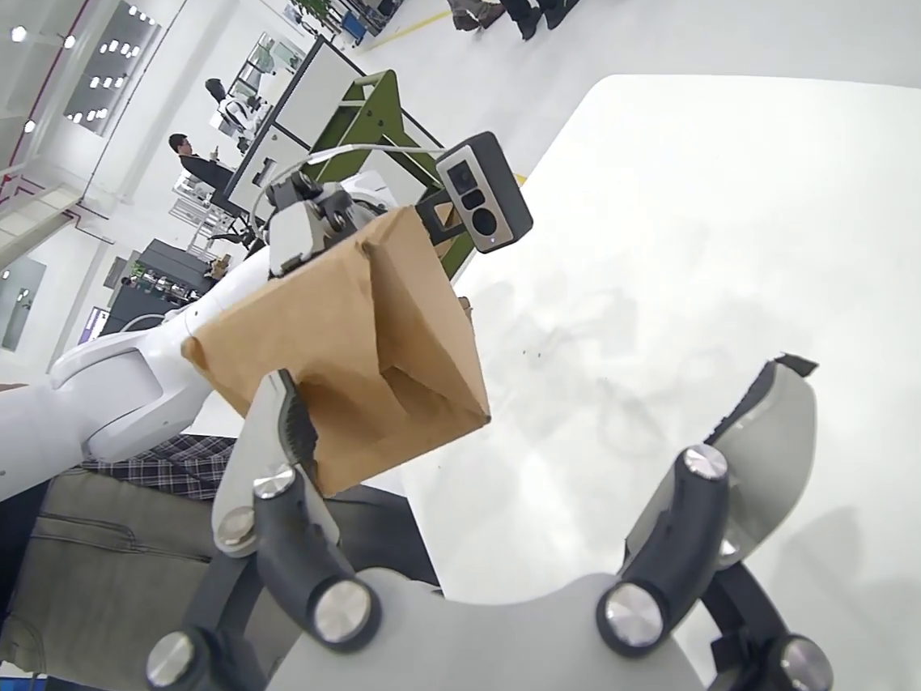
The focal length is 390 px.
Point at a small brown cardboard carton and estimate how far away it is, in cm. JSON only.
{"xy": [371, 330], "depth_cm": 12.6}
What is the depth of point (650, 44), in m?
1.409
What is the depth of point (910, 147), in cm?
25.1
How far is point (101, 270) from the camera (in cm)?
409.1
